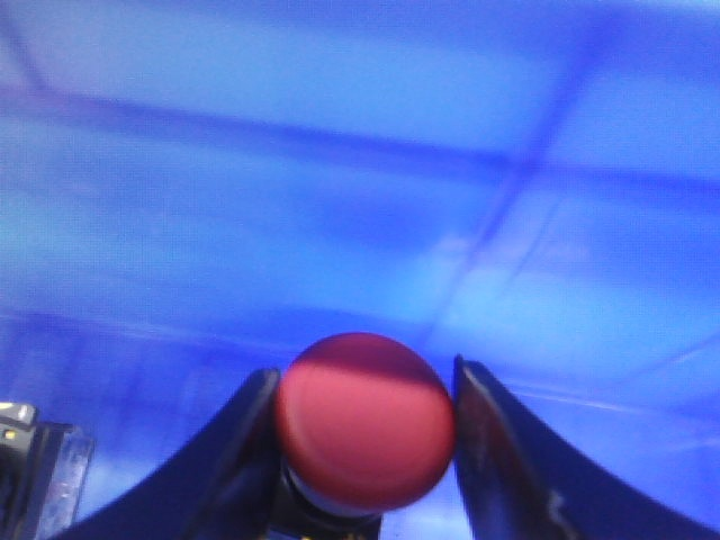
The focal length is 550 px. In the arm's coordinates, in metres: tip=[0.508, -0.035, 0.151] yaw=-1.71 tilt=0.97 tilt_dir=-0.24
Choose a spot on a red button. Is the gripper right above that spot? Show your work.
Red button: at (366, 419)
Where the gripper would land: (370, 409)
Gap right in the image ≈ -0.003 m
Gap up in the image ≈ -0.007 m
Image right, in the arm's axes = (cos(yaw), sin(yaw)) = (cos(-1.71), sin(-1.71)) = (-0.139, -0.990)
Image up, in the arm's axes = (-sin(yaw), cos(yaw)) = (0.990, -0.139)
Move = gap right * image right + gap up * image up = -0.003 * (-0.139, -0.990) + (-0.007) * (0.990, -0.139) = (-0.007, 0.004) m
Target = tip + move = (0.508, -0.035) + (-0.007, 0.004) = (0.501, -0.031) m
Length of the move = sqrt((-0.007)^2 + 0.004^2) = 0.008 m
Lined up (within 0.02 m)? 0.008 < 0.02, so yes
